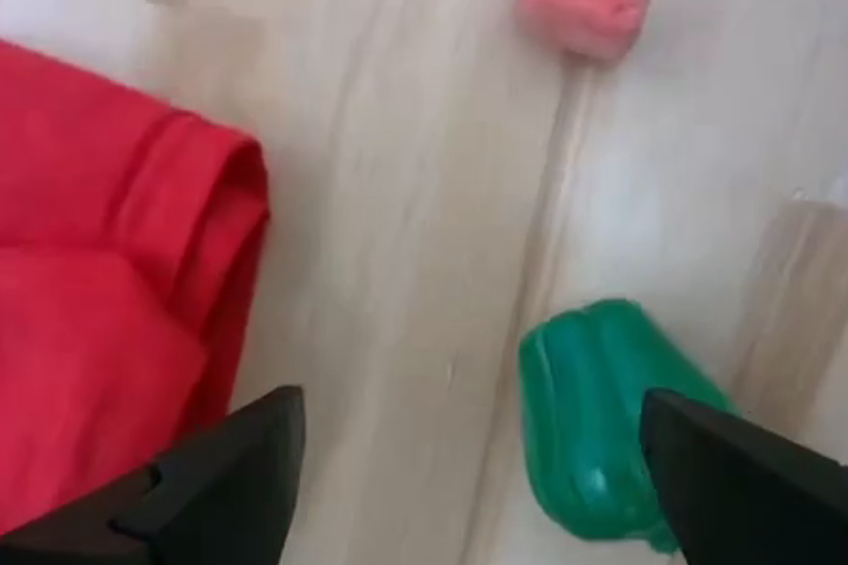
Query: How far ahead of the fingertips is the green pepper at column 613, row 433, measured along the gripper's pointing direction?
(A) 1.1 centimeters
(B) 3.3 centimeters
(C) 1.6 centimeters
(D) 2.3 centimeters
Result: B
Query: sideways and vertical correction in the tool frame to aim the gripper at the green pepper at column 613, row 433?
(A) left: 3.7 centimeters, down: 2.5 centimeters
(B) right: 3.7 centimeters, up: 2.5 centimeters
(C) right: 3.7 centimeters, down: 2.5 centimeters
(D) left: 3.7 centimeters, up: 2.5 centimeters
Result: C
